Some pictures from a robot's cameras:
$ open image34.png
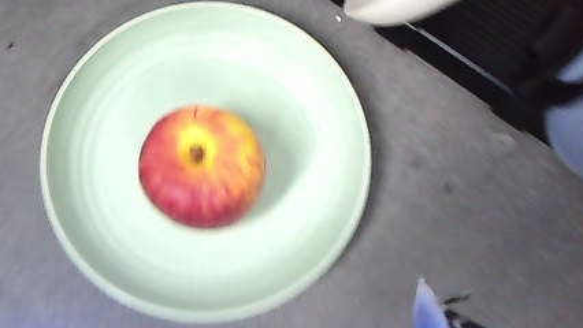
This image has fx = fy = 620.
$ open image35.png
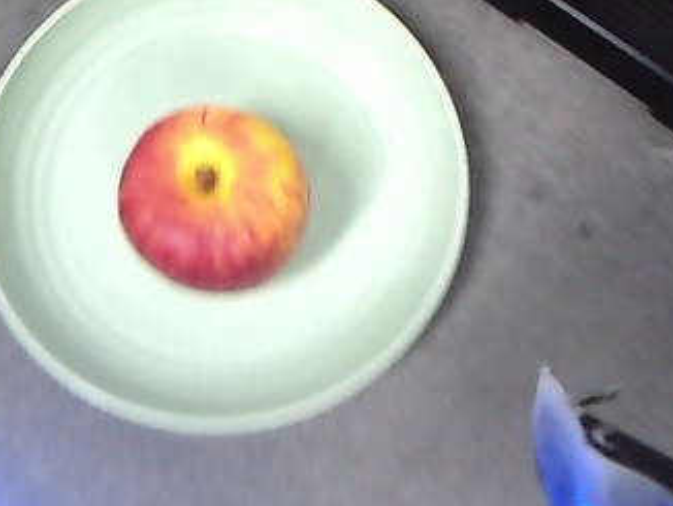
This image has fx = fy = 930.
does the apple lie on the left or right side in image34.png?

left

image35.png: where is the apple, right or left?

left

